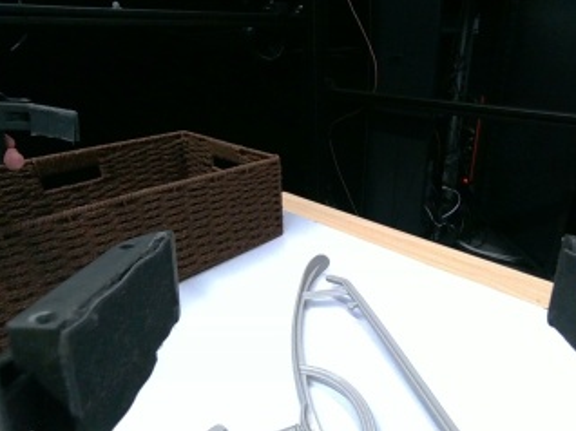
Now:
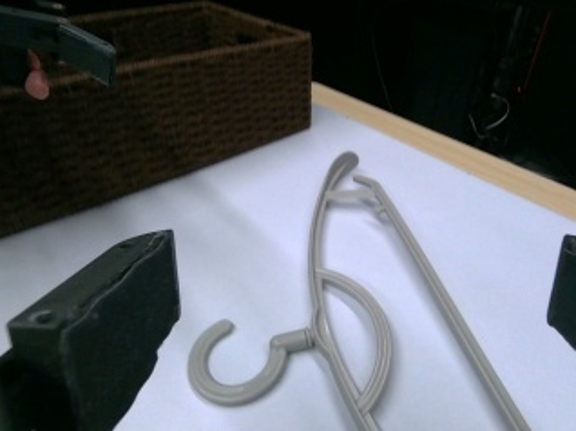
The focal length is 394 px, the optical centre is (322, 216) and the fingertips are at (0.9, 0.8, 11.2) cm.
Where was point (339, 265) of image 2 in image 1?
[319, 361]
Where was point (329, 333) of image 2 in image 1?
[318, 427]
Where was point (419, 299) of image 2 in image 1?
[396, 387]
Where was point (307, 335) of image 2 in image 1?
[297, 430]
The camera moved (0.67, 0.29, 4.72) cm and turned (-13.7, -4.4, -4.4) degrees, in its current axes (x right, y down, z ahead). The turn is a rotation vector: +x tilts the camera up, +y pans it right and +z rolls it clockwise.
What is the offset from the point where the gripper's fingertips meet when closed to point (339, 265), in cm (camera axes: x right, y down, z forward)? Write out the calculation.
Match in image 1: (319, 361)
Lens distortion: small
Without the rotation = (319, 361) rotated by (13.7, 4.4, 4.4) degrees = (342, 262)
Parallax in x = 342 − 339 = 3 px, too small to triangulate
Depth by eye ≈ 33.6 cm
Right of the camera = (x − centre x) × depth ÷ focal length = (339 − 322) × 33.6 ÷ 394 = 1.4 cm
Down from the camera = (y − centre y) × depth ÷ focal length = (265 − 216) × 33.6 ÷ 394 = 4.2 cm
Offset = (right, down, depth) − fingertips = (1.4, 4.2, 33.6) − (0.9, 0.8, 11.2) = (0.5, 3.4, 22.4) cm
Between the fingers? no
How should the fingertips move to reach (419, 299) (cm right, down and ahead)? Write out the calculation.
Match in image 1: (396, 387)
Lens distortion: small
Without the rotation = (396, 387) rotated by (13.7, 4.4, 4.4) degrees = (412, 291)
Parallax in y = 291 − 299 = -8 px, too small to triangulate
Depth by eye ≈ 30.7 cm
Right of the camera = (x − centre x) × depth ÷ focal length = (419 − 322) × 30.7 ÷ 394 = 7.6 cm
Down from the camera = (y − centre y) × depth ÷ focal length = (299 − 216) × 30.7 ÷ 394 = 6.5 cm
Offset = (right, down, depth) − fingertips = (7.6, 6.5, 30.7) − (0.9, 0.8, 11.2) = (6.7, 5.7, 19.5) cm
Between the fingers? no
